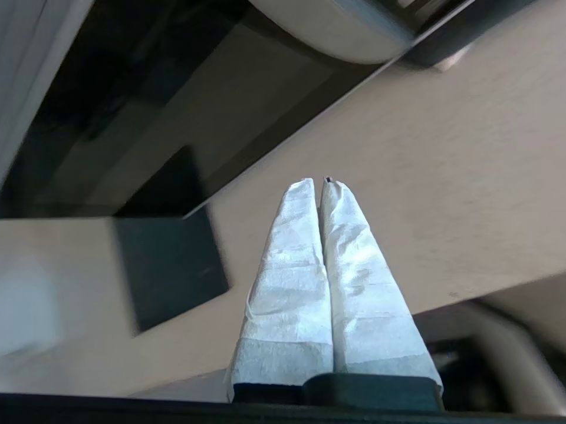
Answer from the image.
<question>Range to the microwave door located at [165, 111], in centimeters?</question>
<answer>31.1 centimeters</answer>
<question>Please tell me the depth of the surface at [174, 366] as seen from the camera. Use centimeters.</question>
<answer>64.4 centimeters</answer>
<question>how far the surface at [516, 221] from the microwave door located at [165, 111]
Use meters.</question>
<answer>0.305 meters</answer>
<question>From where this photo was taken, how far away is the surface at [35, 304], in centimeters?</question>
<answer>106.6 centimeters</answer>
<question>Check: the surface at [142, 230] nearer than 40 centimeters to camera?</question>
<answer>no</answer>
